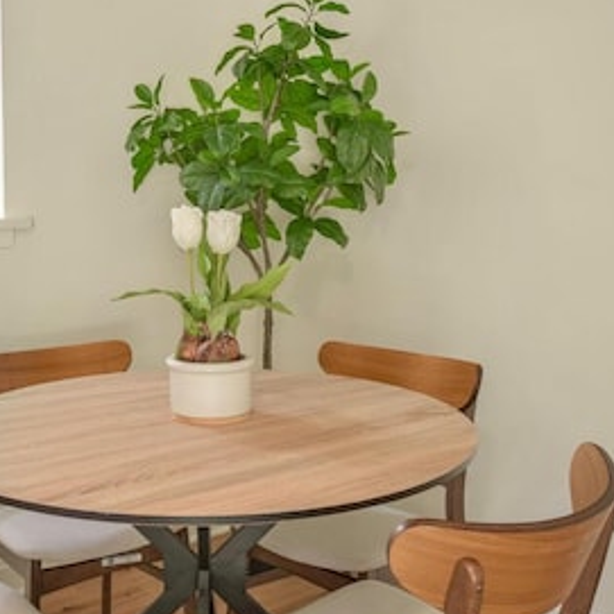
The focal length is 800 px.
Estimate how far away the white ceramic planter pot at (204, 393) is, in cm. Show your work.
Edge pixels: (168, 389), (253, 389)
Actual size ~ 16.6 cm
Apparent size = 253 - 168 = 85 px
Distance from the camera = focal length * actual size / apparent size = 800 * 16.6 / 85 = 156.2 cm
